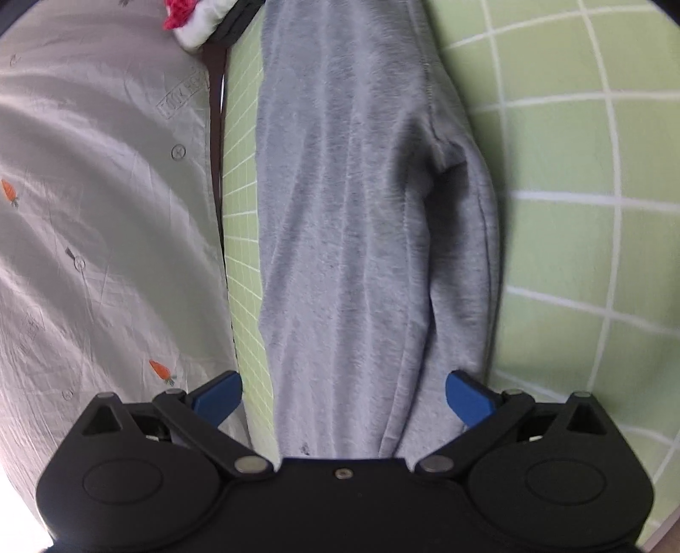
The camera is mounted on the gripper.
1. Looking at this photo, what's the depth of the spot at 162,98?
approx. 421 millimetres
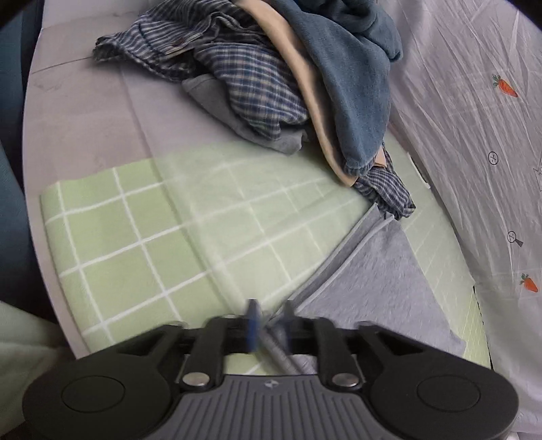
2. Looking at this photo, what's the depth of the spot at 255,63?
approx. 192 millimetres
